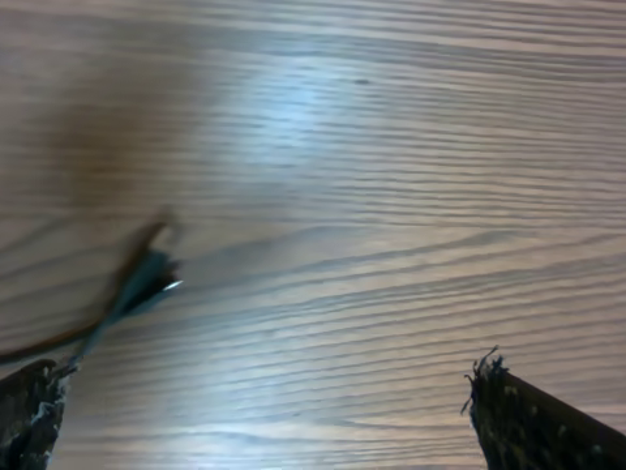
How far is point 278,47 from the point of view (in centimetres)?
19.7

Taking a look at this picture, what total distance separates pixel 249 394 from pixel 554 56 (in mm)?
245

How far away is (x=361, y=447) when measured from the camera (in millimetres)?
268

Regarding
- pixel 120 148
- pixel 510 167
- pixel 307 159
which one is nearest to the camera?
pixel 120 148

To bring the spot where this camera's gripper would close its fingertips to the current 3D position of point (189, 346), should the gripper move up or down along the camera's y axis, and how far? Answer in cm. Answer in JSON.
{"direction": "down", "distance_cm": 2.6}

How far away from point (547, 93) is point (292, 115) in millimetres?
138

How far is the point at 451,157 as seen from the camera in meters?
0.232

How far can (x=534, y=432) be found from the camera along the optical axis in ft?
0.256

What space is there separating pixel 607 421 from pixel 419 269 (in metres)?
0.192

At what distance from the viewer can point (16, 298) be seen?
0.640 feet

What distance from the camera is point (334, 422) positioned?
10.17 inches

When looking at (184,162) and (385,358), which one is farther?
(385,358)

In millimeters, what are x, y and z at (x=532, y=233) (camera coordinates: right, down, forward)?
(126, -1, 256)

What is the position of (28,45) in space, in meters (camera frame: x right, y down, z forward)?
(-0.123, -0.082, 0.171)

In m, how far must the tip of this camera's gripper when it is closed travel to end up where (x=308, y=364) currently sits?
0.155

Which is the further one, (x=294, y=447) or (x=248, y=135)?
(x=294, y=447)

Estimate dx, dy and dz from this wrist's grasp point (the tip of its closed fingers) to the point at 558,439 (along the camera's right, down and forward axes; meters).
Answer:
(0.050, -0.001, -0.023)

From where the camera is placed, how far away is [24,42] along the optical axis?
170 mm

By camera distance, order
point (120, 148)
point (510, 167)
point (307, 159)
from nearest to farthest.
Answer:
point (120, 148) → point (307, 159) → point (510, 167)

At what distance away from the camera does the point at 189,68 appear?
18.9 centimetres

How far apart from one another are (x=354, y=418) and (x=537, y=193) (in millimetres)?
169

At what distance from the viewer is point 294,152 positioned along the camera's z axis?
0.211 meters

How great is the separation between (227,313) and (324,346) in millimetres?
59

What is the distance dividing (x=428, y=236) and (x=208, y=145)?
0.128m

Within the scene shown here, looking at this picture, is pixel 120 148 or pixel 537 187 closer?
pixel 120 148

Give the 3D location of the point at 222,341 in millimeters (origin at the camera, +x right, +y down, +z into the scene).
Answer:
(-50, 58, 227)

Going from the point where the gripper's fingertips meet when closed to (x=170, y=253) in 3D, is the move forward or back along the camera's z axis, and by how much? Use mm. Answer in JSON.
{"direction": "forward", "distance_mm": 114}
